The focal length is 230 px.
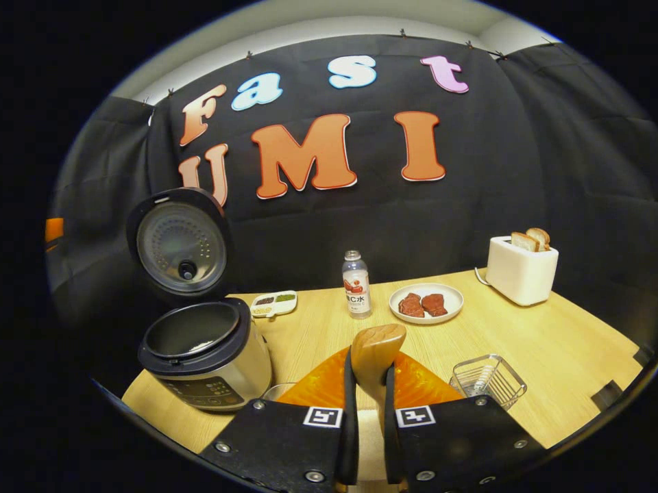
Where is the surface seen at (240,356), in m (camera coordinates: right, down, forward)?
(-0.137, 0.177, 0.266)

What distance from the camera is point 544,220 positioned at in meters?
0.60

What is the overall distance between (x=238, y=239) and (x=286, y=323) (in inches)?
18.11

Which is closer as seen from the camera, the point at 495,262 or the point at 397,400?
the point at 397,400

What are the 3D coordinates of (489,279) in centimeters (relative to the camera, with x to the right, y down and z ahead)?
(49.0, 11.4, 54.2)

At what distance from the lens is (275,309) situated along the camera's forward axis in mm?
681

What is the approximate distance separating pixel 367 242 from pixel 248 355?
599 millimetres

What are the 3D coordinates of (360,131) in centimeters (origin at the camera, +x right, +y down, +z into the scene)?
(9.1, -46.1, 67.0)

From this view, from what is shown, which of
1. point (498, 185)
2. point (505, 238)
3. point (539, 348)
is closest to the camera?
point (539, 348)

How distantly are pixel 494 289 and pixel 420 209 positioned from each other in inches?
15.85

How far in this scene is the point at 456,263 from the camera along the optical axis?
74.6cm

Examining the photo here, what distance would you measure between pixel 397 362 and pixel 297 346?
43.2 cm

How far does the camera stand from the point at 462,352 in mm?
322

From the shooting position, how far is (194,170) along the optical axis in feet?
2.65

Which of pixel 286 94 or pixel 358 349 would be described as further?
pixel 286 94

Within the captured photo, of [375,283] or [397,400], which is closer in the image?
[397,400]

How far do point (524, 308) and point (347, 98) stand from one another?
95.7 centimetres

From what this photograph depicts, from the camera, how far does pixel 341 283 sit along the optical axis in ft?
2.75

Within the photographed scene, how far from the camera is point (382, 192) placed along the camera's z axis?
28.43 inches

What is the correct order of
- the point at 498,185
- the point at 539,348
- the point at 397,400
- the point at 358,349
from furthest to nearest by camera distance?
1. the point at 498,185
2. the point at 539,348
3. the point at 358,349
4. the point at 397,400

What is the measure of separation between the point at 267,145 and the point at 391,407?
2.864 feet

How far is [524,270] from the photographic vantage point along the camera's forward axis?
365 mm

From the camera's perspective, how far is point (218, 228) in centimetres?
38.3
